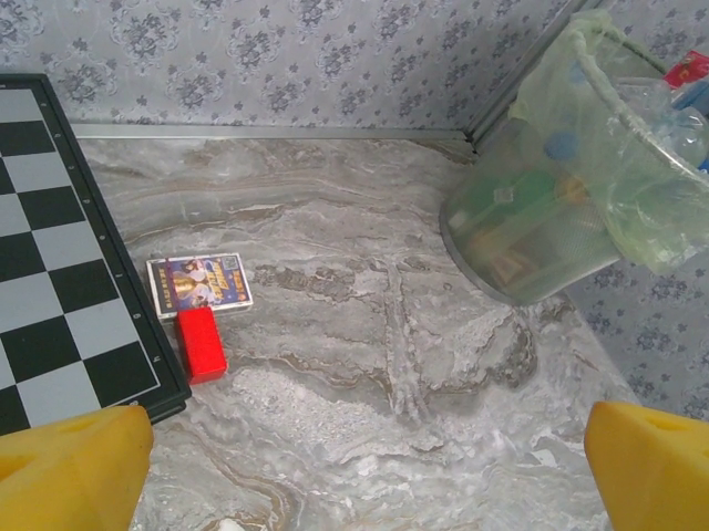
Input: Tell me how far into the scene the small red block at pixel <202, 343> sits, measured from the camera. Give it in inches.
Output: 14.6
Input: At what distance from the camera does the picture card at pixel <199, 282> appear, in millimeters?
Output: 411
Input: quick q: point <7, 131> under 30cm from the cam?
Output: No
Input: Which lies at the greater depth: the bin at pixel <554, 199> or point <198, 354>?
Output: bin at pixel <554, 199>
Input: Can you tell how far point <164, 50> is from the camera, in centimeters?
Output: 45.5
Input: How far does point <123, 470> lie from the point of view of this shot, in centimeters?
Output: 8.4
